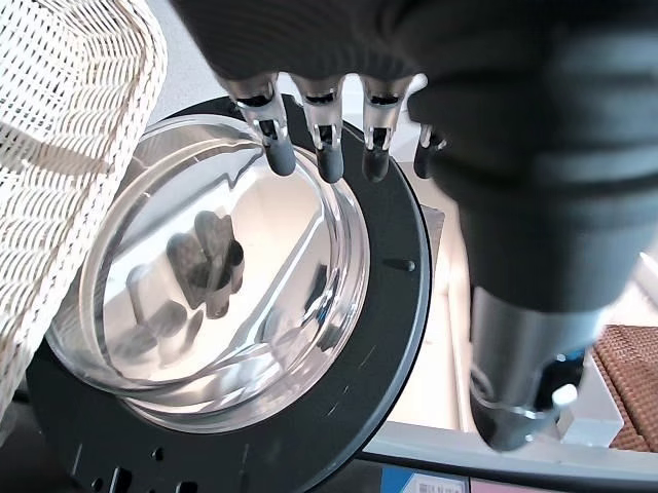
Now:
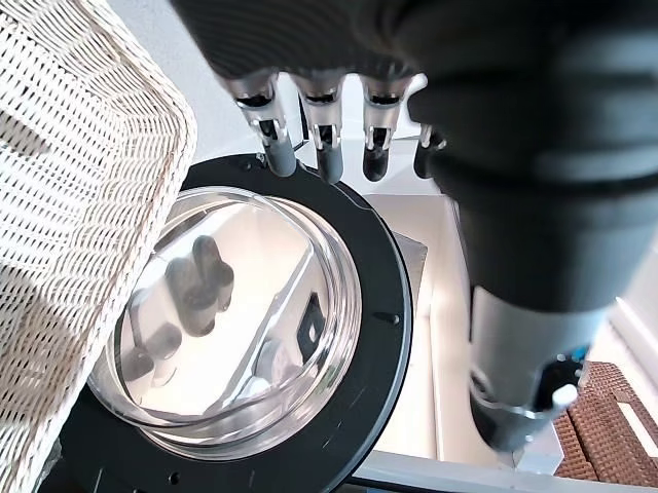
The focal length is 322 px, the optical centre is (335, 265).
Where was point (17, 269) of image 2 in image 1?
out of view
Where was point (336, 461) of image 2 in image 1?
[344, 432]
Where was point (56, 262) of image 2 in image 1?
[7, 203]
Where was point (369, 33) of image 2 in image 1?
on the gripper
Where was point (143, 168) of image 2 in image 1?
[106, 96]
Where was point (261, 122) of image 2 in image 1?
on the gripper
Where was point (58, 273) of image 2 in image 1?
[9, 215]
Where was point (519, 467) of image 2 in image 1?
[566, 439]
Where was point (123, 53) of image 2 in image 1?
out of view
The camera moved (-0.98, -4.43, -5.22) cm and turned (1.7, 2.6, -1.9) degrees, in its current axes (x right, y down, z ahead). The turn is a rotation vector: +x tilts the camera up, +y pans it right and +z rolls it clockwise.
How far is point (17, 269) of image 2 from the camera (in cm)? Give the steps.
Same point in image 1: out of view, so can't triangulate
Depth ≈ 25.6 cm
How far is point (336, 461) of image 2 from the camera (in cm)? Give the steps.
Same point in image 1: (344, 432)
Lens distortion: small
With the camera's turn undone = (344, 432) rotated by (-1.7, -2.6, 1.9) degrees = (324, 444)
Disparity in y = 444 - 461 = -17 px
Pixels from centre = 444 - 265 = 179 px
Depth = (focal length · move down - pixels from centre · move ahead) / disparity = (322 · (-4.43) - 179 · (-5.22)) / (-17) = (-1426.46 - (-934.38)) / (-17) = -492.08 / (-17) = 28.9 cm
